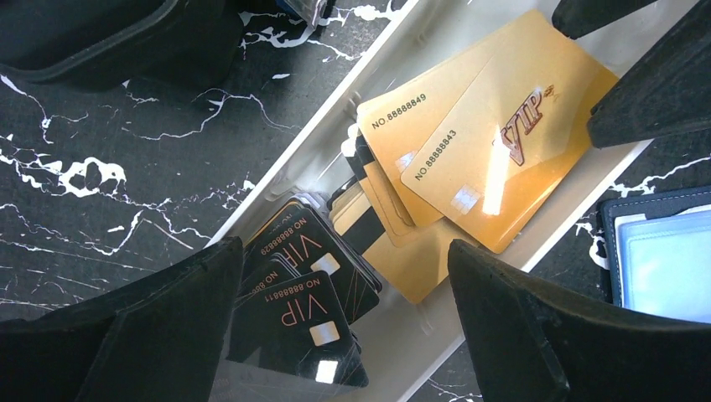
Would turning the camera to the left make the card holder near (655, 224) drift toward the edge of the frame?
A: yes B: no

A

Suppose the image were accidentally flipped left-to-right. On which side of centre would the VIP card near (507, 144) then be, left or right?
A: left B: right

A

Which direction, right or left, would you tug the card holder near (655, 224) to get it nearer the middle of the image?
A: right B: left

B

